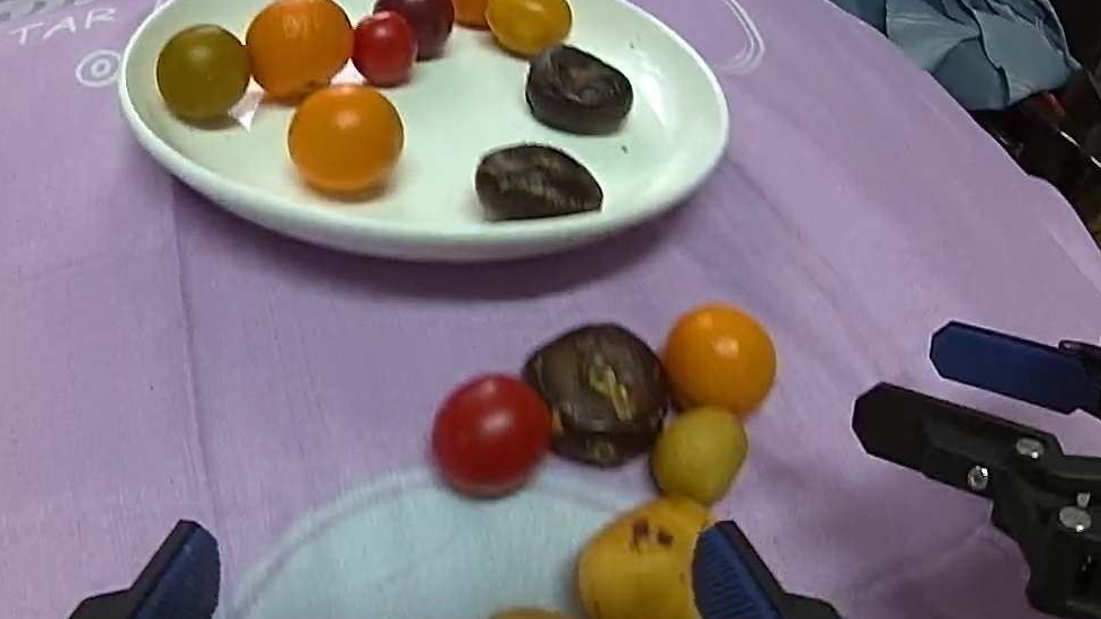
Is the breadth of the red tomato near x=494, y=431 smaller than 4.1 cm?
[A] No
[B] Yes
[B] Yes
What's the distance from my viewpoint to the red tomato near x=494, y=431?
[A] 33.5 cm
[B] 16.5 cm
[B] 16.5 cm
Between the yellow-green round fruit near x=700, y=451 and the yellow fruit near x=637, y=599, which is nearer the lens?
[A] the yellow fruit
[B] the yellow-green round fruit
[A] the yellow fruit
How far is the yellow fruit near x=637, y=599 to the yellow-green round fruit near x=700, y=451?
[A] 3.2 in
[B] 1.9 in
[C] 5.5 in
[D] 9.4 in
[B] 1.9 in
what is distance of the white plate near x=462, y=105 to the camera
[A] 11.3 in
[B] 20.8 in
[A] 11.3 in
